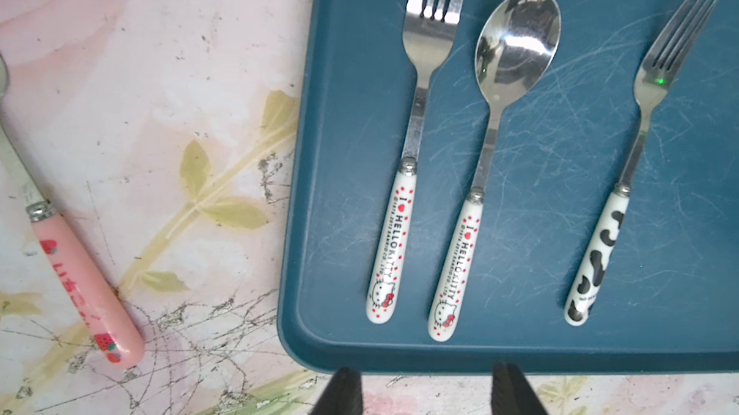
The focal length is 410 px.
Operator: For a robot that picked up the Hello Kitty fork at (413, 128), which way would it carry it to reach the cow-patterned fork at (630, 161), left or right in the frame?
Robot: right
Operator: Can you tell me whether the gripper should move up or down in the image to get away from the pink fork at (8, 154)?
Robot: down
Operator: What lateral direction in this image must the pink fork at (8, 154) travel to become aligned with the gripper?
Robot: right
